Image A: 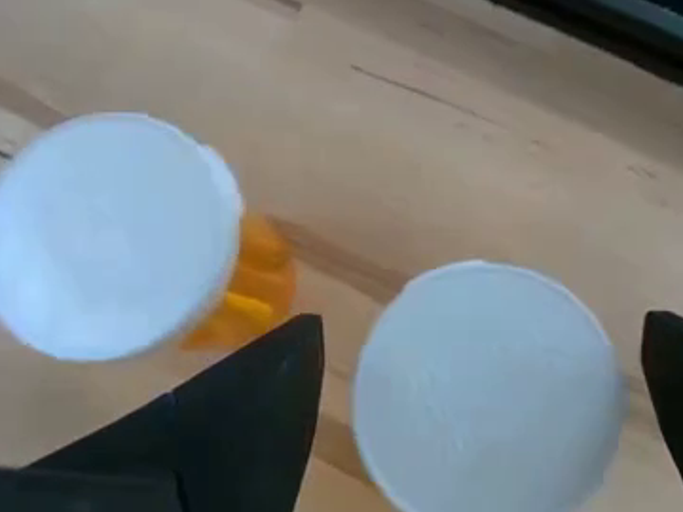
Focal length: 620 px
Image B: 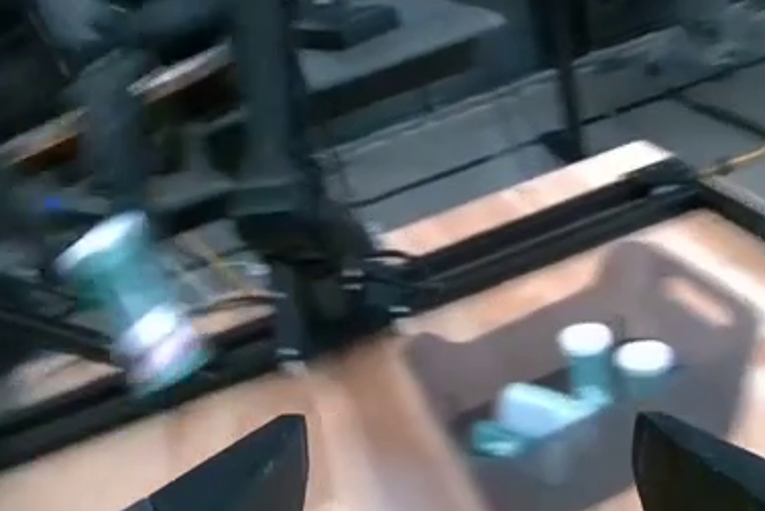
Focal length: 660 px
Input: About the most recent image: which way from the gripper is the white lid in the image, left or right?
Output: right
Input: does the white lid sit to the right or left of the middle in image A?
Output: left
